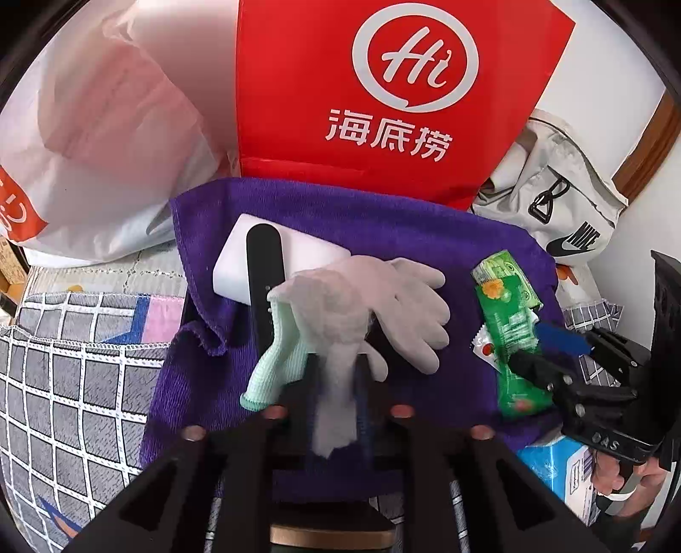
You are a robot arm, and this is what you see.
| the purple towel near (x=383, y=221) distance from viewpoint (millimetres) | 218 |
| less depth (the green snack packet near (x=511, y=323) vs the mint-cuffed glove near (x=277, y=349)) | mint-cuffed glove |
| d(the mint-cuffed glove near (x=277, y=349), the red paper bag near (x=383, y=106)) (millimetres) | 165 |
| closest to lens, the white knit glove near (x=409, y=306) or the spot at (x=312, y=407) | spot at (x=312, y=407) |
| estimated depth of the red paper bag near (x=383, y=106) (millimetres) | 142 |
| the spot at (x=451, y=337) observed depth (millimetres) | 194 |
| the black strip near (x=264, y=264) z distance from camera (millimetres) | 139 |
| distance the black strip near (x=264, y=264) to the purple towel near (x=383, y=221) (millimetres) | 122 |
